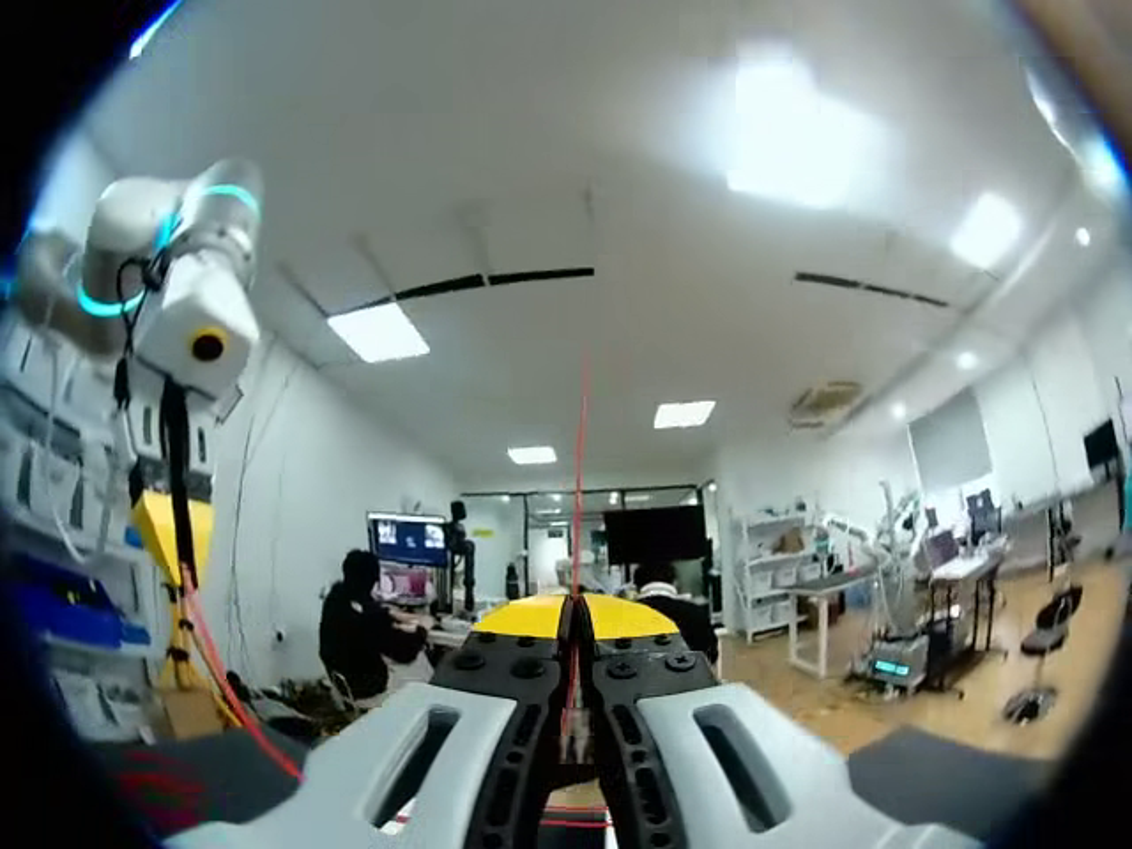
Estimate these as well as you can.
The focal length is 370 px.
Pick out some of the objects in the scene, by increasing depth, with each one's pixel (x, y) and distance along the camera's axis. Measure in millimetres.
- white desk: [439, 637]; 1658 mm
- white desk: [819, 593]; 2145 mm
- large black screen: [635, 536]; 2161 mm
- computer monitor: [416, 540]; 2279 mm
- cardboard box: [791, 542]; 3851 mm
- white shelf: [764, 526]; 4137 mm

